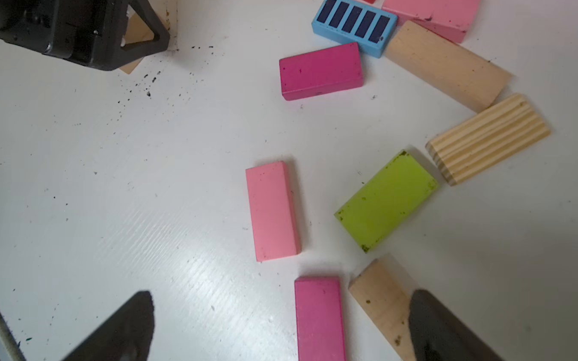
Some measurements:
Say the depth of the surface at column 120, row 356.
About 84 mm.
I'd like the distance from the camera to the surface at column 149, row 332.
About 101 mm.
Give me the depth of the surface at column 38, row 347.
About 236 mm.
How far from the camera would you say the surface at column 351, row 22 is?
About 213 mm.
